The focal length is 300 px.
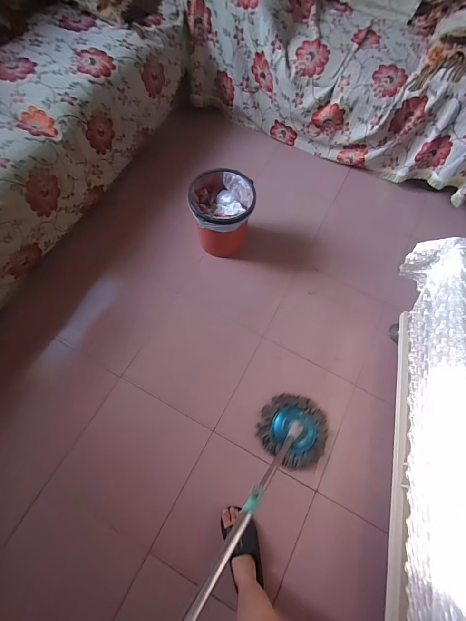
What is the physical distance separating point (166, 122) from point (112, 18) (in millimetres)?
468

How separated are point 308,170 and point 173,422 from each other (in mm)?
1436

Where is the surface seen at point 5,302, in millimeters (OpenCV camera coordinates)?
(-934, -34, 1245)

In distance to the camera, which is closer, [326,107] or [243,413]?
[243,413]

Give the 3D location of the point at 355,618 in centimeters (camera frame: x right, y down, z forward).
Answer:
(39.0, 98.0, 96.5)

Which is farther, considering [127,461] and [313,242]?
[313,242]

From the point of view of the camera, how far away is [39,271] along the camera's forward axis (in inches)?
51.34

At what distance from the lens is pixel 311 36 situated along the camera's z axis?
137.6cm

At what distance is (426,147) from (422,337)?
3.332 ft

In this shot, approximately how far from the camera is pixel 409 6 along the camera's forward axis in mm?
1417

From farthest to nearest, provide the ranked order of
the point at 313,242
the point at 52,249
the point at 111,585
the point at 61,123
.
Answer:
the point at 313,242 → the point at 52,249 → the point at 61,123 → the point at 111,585

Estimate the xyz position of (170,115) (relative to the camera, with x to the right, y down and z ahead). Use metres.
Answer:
(-0.356, -1.118, 1.741)

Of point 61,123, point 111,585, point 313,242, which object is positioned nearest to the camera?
point 111,585

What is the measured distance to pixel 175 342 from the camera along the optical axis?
1.275m

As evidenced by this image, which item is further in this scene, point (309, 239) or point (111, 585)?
point (309, 239)

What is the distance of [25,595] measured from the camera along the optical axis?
3.235 feet

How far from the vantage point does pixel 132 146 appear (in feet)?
5.063

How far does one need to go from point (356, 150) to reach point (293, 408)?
1325mm

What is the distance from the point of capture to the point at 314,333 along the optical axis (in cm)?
131.5

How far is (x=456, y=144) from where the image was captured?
52.69 inches

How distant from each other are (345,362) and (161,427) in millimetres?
797

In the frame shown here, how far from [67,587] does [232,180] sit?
157.2cm

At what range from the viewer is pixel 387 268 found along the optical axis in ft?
4.607
